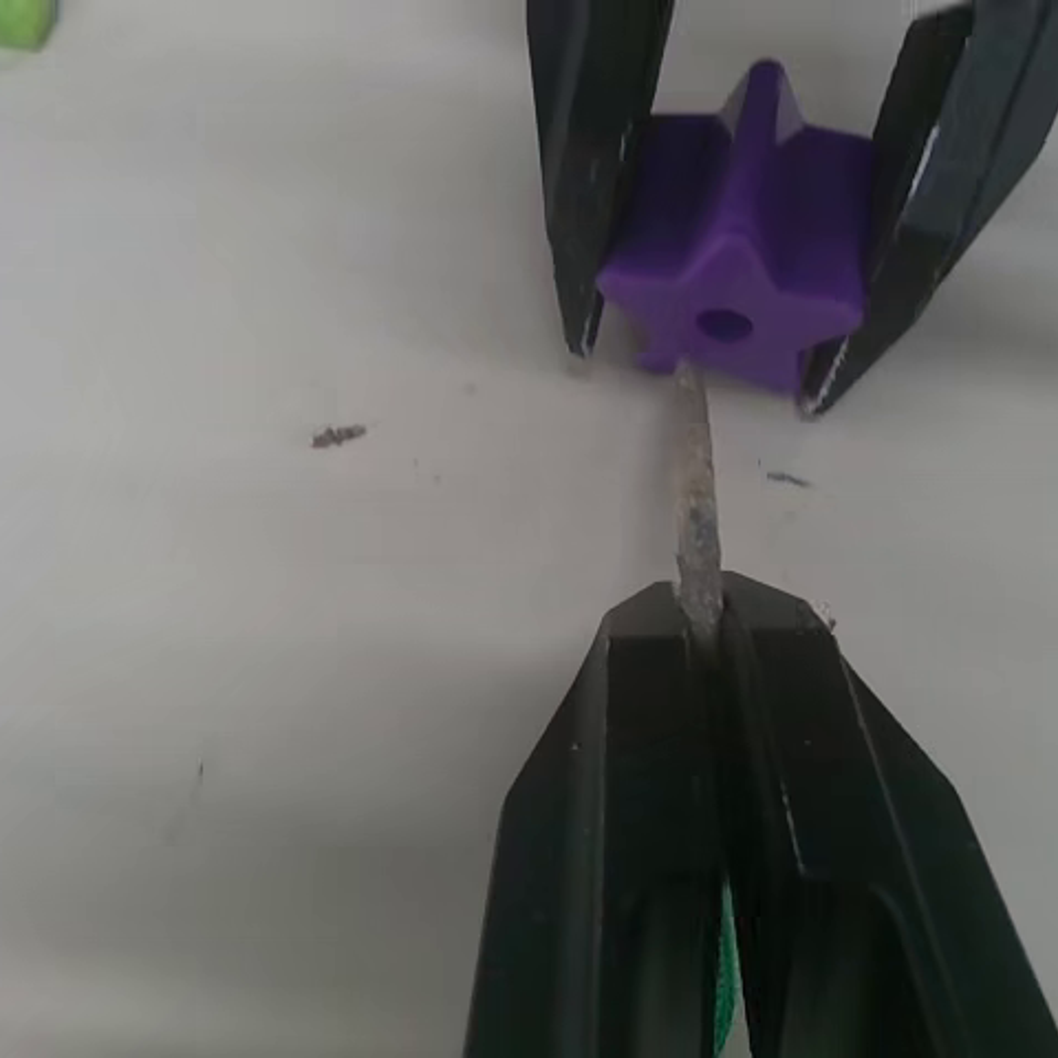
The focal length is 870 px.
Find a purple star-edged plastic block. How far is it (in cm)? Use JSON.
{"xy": [735, 265], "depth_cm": 9.6}
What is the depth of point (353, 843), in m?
0.10
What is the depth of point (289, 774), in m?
0.10
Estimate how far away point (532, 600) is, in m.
0.11
